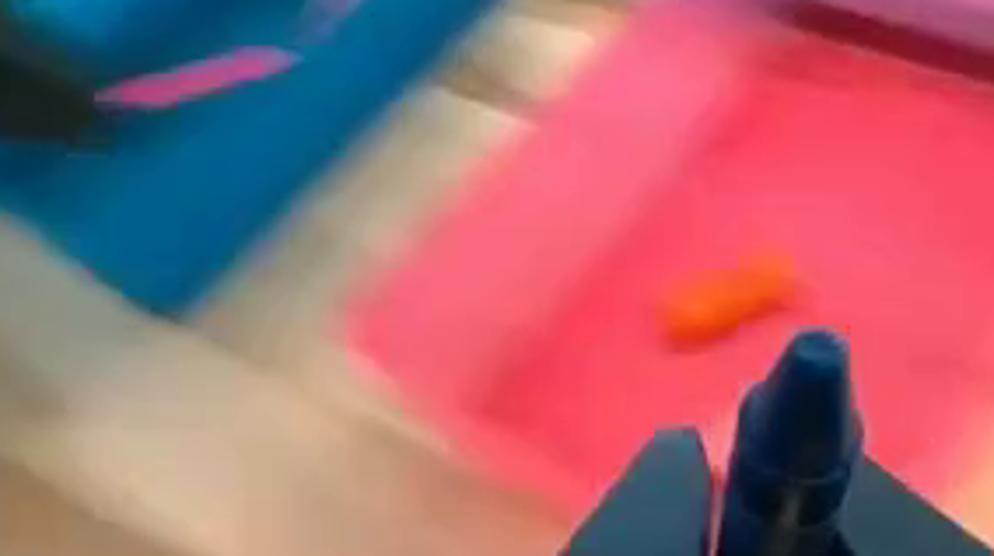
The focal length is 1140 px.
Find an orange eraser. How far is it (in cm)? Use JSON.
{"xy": [740, 295], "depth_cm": 41.8}
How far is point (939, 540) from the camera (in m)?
0.08
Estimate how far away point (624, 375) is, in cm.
41.6
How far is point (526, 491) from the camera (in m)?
0.39
